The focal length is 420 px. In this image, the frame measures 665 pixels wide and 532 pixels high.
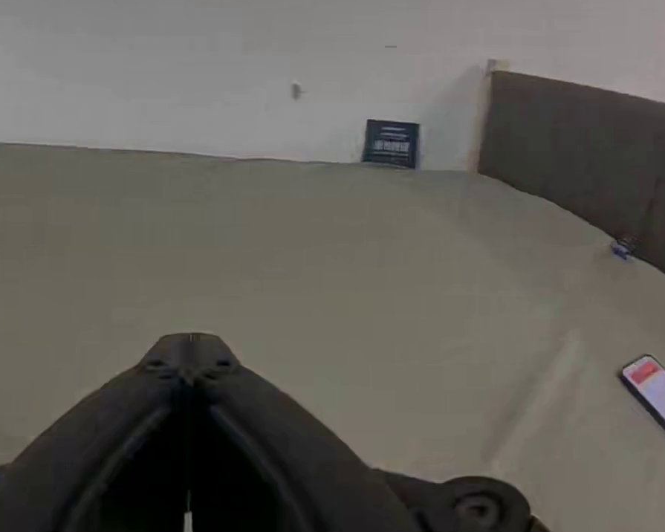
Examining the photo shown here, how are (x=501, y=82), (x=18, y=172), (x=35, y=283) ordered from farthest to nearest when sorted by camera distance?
(x=501, y=82), (x=18, y=172), (x=35, y=283)

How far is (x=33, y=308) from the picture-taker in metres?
0.367

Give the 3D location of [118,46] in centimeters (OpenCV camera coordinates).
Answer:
(-52.8, -55.1, 86.5)

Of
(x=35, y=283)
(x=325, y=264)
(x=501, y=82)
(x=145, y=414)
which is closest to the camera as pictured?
(x=145, y=414)

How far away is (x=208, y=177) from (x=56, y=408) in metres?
0.656

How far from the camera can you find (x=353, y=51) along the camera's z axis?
1068mm

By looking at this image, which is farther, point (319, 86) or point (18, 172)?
point (319, 86)

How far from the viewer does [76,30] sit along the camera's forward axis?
31.74 inches

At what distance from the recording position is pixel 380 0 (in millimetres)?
1022

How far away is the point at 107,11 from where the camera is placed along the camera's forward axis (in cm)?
81.2

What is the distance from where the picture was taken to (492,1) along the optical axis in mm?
1125

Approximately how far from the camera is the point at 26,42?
77.3cm

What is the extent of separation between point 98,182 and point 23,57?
51.6cm

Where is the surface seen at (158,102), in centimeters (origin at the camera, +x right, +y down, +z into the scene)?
(-44.5, -42.0, 97.1)

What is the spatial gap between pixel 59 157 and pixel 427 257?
813mm

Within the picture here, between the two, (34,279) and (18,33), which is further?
(18,33)

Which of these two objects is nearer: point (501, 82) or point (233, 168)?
point (233, 168)

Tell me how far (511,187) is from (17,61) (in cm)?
135.6

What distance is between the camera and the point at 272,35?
97.9 cm

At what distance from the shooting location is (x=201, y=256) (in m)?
0.553

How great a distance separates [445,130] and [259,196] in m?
0.738

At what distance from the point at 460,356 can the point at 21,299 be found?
1.575ft

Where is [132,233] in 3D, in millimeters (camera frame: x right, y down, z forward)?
(-287, -39, 564)
